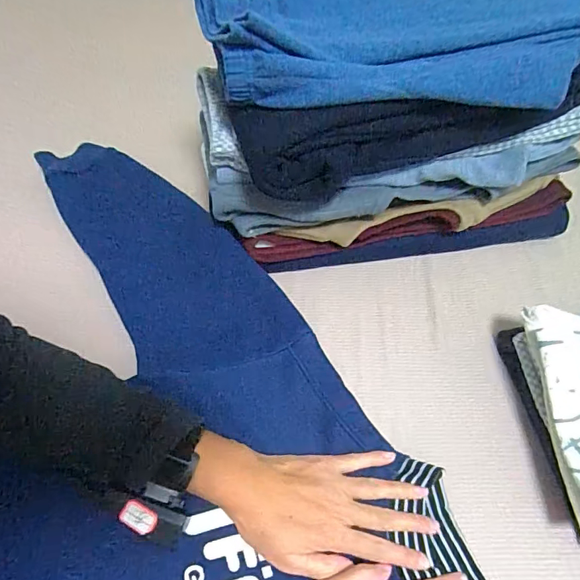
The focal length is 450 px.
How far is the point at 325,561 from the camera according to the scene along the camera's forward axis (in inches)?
13.94

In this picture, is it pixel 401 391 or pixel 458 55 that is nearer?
pixel 458 55

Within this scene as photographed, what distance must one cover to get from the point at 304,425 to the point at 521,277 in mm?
321

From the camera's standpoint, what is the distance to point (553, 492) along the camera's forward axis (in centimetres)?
38.8

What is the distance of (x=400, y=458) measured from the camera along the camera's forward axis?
0.408 metres

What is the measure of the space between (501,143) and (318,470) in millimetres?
366

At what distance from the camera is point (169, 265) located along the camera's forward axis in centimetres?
50.9

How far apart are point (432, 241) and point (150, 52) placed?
921 millimetres

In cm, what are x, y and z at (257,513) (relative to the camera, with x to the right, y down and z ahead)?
(-2.6, 17.9, 35.0)

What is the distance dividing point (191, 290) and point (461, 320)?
300 millimetres

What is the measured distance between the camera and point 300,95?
38.2cm

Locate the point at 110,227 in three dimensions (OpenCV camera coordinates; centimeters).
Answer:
(-20.6, -7.1, 52.7)

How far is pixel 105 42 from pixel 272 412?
1.053 meters

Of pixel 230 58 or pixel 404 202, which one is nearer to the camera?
pixel 230 58

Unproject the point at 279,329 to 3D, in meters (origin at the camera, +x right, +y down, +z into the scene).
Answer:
(-0.011, 0.041, 0.466)

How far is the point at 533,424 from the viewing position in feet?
1.388

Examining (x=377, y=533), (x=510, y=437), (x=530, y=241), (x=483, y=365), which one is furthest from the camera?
(x=530, y=241)

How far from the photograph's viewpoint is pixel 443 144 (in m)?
0.437

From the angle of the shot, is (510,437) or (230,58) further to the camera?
(510,437)

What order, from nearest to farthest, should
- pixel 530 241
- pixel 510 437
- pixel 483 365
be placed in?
pixel 510 437
pixel 483 365
pixel 530 241

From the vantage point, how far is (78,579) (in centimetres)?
35.5

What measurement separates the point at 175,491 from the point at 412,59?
16.10 inches

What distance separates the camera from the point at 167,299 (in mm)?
491
